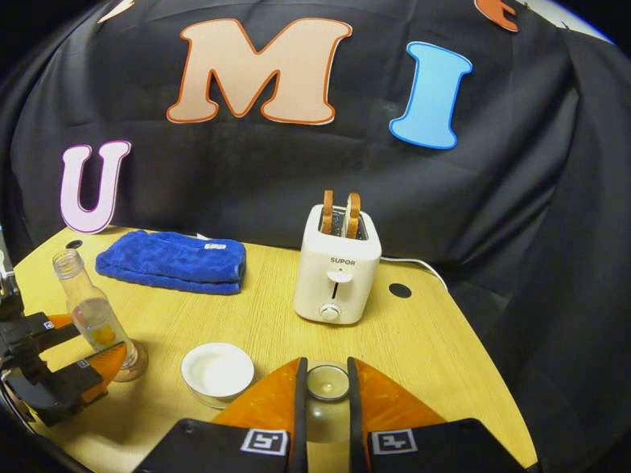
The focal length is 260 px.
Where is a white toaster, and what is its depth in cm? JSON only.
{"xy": [337, 257], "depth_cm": 36.7}
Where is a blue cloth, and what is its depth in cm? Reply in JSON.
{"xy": [158, 259], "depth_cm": 45.1}
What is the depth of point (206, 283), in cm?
44.9
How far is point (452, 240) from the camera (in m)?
0.604
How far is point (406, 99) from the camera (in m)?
0.445
